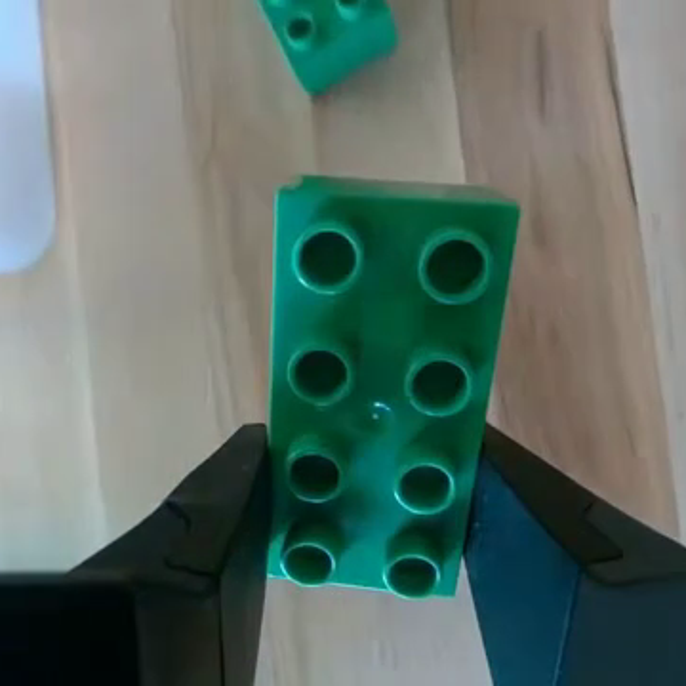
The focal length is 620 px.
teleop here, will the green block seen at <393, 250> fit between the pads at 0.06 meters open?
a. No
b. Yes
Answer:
b
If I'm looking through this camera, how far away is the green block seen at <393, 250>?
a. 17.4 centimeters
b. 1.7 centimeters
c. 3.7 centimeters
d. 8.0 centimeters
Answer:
d
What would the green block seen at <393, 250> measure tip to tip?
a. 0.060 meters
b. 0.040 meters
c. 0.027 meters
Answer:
a
